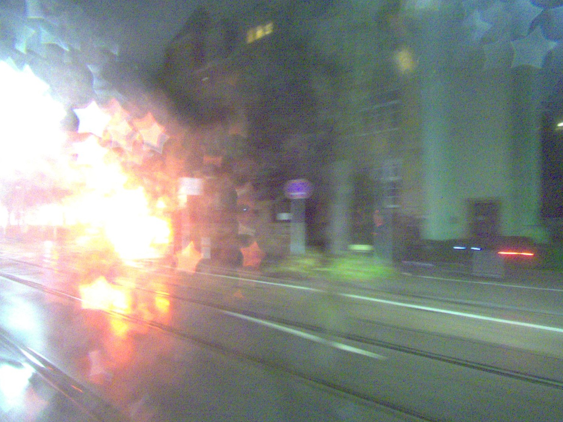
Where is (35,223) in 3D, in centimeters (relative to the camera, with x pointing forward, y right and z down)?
(7645, -5119, 255)

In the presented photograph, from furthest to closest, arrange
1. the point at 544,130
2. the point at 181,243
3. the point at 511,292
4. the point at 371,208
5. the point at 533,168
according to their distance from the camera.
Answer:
1. the point at 544,130
2. the point at 533,168
3. the point at 181,243
4. the point at 371,208
5. the point at 511,292

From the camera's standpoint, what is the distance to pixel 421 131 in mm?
19678

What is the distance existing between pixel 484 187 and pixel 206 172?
59.1 ft

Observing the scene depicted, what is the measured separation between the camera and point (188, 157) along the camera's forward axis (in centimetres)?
3177

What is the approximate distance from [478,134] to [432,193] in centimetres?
577

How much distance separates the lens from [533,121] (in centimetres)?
2709

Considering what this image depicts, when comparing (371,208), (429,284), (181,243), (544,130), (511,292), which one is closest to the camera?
(511,292)

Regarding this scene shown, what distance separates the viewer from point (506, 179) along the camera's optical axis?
22134mm

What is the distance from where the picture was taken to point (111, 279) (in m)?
12.0

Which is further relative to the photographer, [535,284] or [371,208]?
[371,208]

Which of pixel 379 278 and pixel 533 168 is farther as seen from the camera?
pixel 533 168

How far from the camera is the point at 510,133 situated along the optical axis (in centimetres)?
2259

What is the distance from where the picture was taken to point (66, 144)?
4906 cm

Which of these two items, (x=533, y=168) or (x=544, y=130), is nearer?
(x=533, y=168)

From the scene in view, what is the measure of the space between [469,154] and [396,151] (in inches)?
247

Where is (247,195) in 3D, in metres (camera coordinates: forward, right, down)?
(16.40, -1.50, -0.67)

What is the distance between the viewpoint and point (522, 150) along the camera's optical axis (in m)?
23.9

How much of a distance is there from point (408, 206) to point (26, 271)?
16758 millimetres

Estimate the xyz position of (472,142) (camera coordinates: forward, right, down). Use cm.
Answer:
(2337, 1144, -403)

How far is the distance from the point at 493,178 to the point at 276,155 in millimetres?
14310

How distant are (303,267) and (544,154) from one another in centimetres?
2853

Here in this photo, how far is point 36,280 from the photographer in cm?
966
